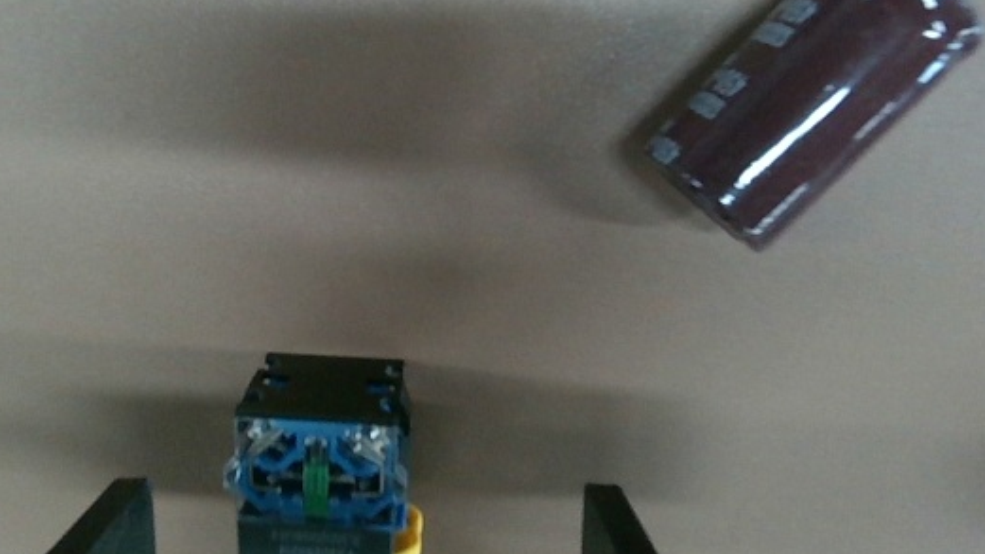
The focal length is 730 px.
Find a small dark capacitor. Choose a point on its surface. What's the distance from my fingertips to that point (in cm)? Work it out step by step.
Where the fingertips would meet: pixel (374, 500), depth ≈ 16.4 cm
Small dark capacitor: pixel (857, 42), depth ≈ 12.2 cm
Ahead = object depth - fingertip depth = 12.2 - 16.4 = -4.2 cm
Right of the fingertips ≈ 8.4 cm
Down from the fingertips ≈ -9.2 cm
Straight-line distance = √(ahead² + right² + down²) = √((-4.2)² + 8.4² + (-9.2)²) = 13.1 cm
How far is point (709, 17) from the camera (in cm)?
14.4
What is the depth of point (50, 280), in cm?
16.4
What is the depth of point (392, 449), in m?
0.148
